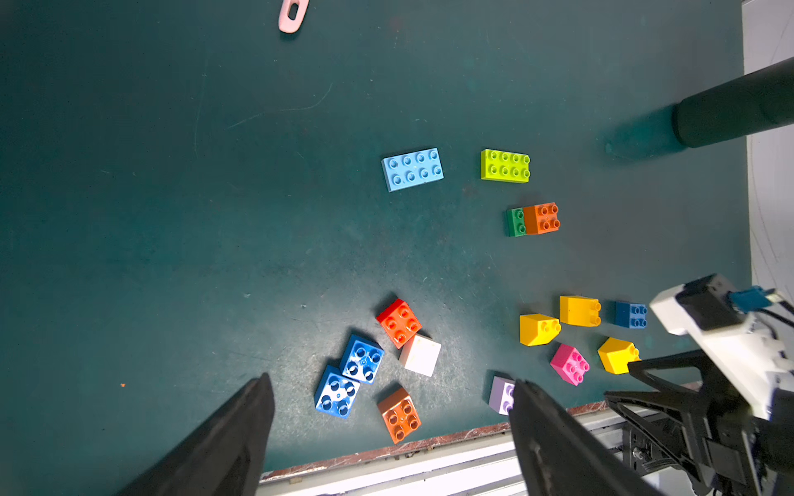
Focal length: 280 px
is the pink brick located at (569, 362) over 0.02 m wide
Yes or no?
yes
Tell me the distance between the green brick located at (517, 228) and the orange brick located at (401, 417).
0.231 m
Width of the orange brick located at (401, 417) greater than 0.02 m? Yes or no?
yes
